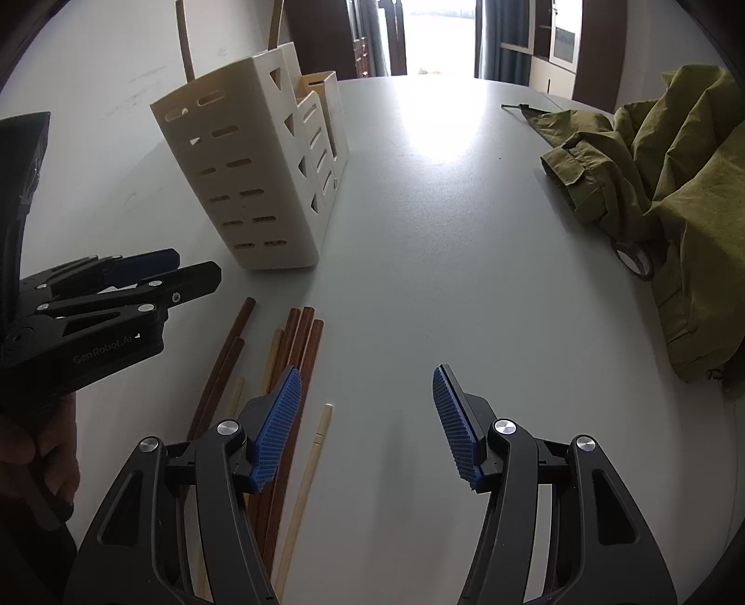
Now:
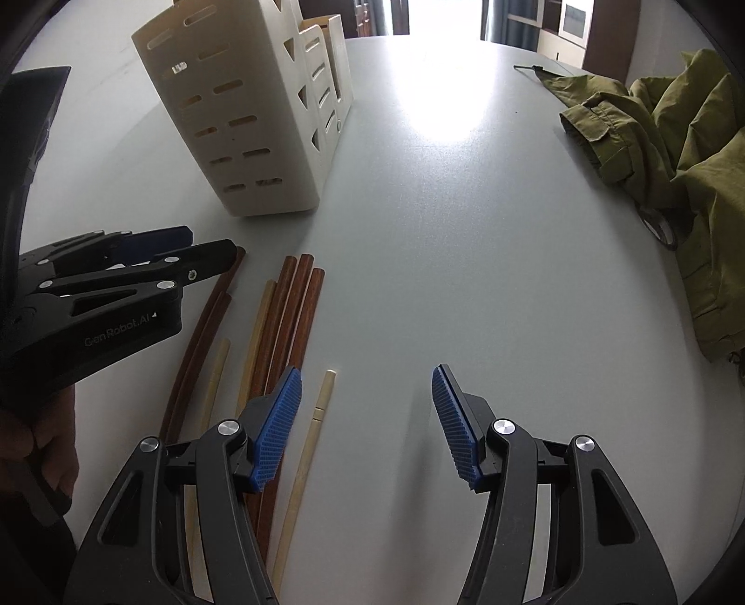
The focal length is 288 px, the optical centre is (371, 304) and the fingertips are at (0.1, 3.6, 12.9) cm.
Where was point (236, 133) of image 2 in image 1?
[246, 202]
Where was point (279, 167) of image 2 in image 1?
[283, 231]
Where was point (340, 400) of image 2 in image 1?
[338, 430]
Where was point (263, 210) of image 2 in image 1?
[270, 265]
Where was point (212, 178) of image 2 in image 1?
[224, 236]
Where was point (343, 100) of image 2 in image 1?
[339, 158]
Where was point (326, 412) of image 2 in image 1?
[325, 438]
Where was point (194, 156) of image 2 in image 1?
[209, 216]
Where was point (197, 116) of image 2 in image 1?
[212, 184]
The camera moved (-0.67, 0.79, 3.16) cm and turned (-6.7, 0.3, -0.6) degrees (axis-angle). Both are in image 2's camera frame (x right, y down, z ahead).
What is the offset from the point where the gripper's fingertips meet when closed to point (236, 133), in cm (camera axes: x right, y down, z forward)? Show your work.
Match in image 1: (246, 202)
Lens distortion: too large to triangulate
Depth by eye ≈ 12.6 cm
Right of the camera ≈ -7.6 cm
Down from the camera ≈ -9.6 cm
Offset = (right, down, depth) - fingertips = (-7.6, -9.6, 12.6) - (0.1, 3.6, 12.9) = (-7.7, -13.2, -0.3) cm
Would the fingertips close on that exact spot? no
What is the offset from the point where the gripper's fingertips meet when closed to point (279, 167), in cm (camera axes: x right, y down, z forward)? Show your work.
Match in image 1: (283, 231)
Lens distortion: too large to triangulate
Depth by eye ≈ 15.0 cm
Right of the camera ≈ -5.5 cm
Down from the camera ≈ -8.1 cm
Offset = (right, down, depth) - fingertips = (-5.5, -8.1, 15.0) - (0.1, 3.6, 12.9) = (-5.6, -11.7, 2.1) cm
Would the fingertips close on that exact spot? no
